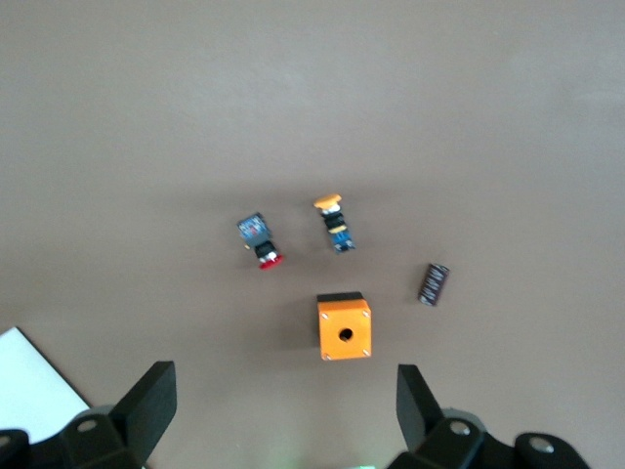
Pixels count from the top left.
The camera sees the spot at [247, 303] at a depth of 58.8cm.
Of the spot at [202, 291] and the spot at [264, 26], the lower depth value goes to the spot at [264, 26].
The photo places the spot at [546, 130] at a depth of 55.0cm.
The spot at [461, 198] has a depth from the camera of 56.9cm.
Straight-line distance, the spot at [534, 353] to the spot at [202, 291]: 57.2cm.
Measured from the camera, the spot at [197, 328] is 59.2cm away.
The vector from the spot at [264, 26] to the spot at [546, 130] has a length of 42.7cm.
